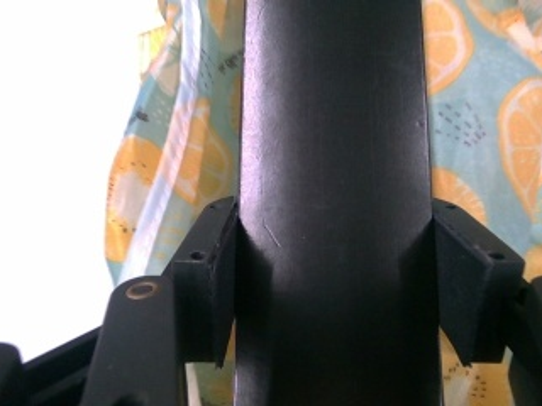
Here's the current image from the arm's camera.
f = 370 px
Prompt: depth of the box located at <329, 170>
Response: 8.8 cm.

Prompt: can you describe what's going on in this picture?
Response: a long, smooth black object with a few scuffs runs down the middle of the view, with a black gripper jaw on each side of it. behind it is a light blue fabric printed with orange slices and little dark specks. the upper left is a bright, washed-out white area.

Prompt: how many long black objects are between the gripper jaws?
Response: there's just one.

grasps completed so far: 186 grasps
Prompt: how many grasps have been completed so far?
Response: 186 grasps

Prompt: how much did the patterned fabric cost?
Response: can't tell, the photo doesn't show what it cost.

